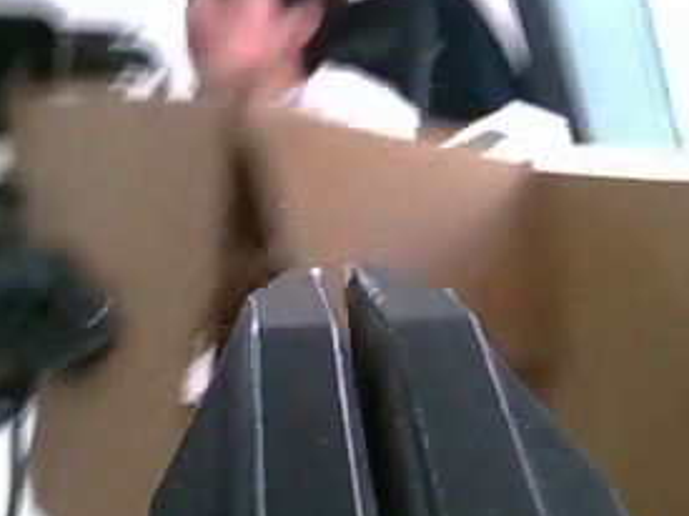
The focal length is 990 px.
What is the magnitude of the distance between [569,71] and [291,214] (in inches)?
40.14

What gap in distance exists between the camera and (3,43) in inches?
9.61

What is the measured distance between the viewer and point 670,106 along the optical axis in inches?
45.23

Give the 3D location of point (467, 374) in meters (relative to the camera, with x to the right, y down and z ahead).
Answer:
(0.009, 0.009, 0.073)

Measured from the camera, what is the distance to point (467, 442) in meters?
0.067

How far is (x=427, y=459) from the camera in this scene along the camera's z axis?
6.5 cm

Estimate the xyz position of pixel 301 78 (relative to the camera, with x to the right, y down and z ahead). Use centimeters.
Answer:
(-4.8, -19.7, 107.9)

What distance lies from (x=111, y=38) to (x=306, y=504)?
0.227 m

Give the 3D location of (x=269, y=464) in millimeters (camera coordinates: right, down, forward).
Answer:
(-5, 14, 64)

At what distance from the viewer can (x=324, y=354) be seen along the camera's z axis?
0.245ft

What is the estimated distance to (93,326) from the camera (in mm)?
194

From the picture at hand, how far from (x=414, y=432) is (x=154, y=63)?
0.753 feet

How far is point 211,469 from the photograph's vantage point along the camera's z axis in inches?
2.64

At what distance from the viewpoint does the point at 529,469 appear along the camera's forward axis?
0.066 meters

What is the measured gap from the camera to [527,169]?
0.159m
